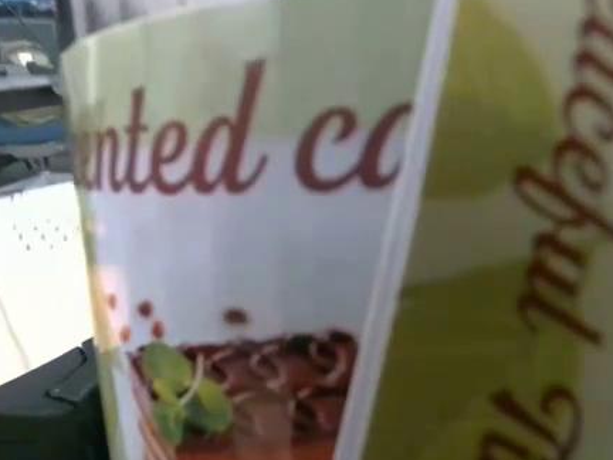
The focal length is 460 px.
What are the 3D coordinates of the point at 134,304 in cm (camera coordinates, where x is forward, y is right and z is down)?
(5.5, -2.0, 0.9)

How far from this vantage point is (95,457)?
6.2 cm

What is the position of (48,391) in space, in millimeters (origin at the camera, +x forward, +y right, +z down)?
(61, -34, 21)

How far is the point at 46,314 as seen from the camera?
0.565 ft

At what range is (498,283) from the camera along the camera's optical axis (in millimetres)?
46

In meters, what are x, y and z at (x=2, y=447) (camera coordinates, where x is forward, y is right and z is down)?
(0.046, -0.030, 0.022)

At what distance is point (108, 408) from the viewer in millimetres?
62

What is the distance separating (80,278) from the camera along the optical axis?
197 mm

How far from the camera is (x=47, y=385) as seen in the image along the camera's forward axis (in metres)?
0.062

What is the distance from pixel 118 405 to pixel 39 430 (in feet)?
0.033

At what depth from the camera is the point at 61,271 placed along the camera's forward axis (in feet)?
0.664

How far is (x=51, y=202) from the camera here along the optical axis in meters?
0.286

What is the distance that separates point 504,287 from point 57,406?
5.4 centimetres

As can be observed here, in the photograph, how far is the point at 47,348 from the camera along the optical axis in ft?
0.504
